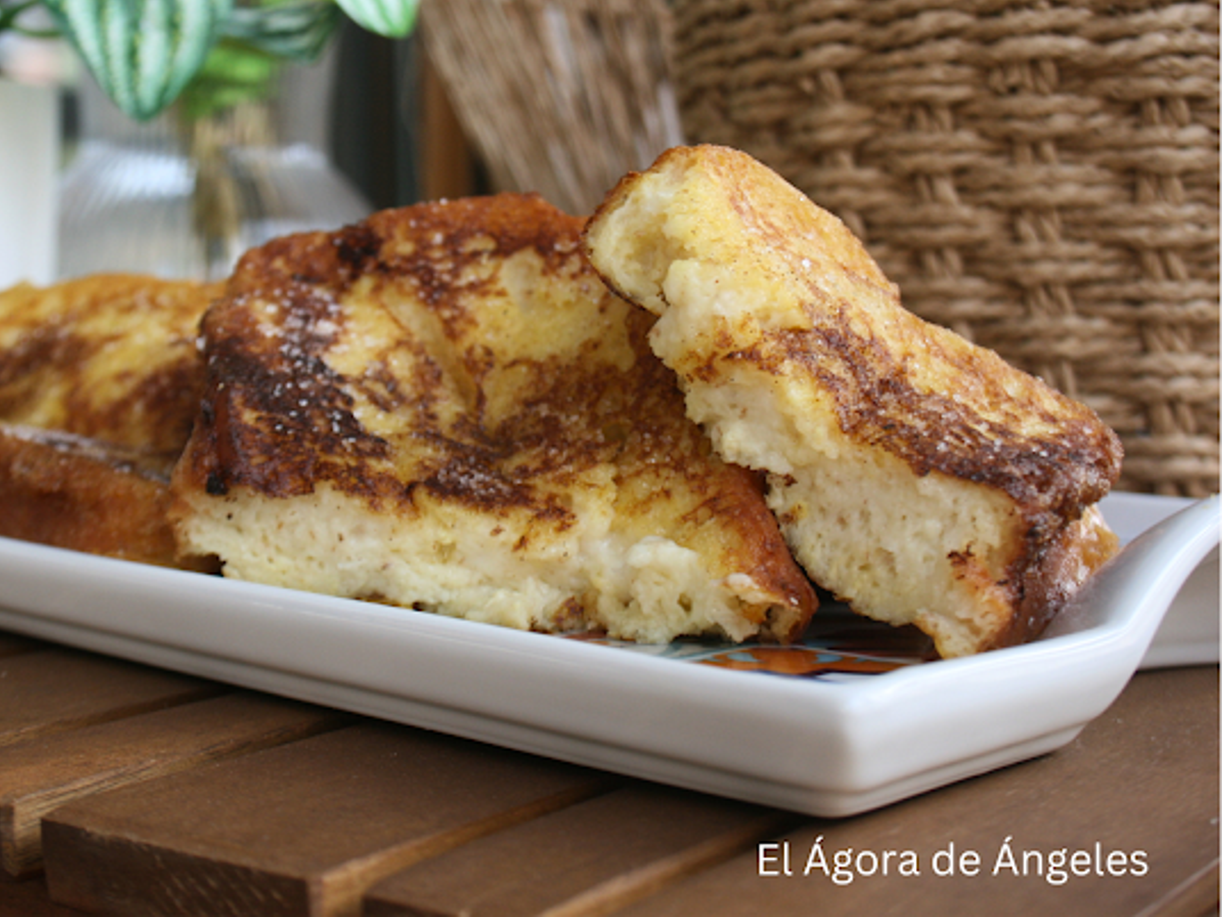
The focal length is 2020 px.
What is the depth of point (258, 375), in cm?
32.3
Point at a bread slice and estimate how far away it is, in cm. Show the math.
Location: (470, 439)
Edges: (206, 334), (812, 594)
Span in the image = sqrt((812 - 206)**2 + (594 - 334)**2) = 659 px
True span ~ 10.2 cm
Distance from the camera = focal length * true span / span in the image = 2020 * 10.2 / 659 = 31.3 cm
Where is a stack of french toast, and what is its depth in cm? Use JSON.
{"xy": [507, 420], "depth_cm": 32.5}
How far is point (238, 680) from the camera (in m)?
0.294
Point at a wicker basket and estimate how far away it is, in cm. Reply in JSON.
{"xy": [1004, 149], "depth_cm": 39.2}
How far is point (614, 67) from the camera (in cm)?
51.4
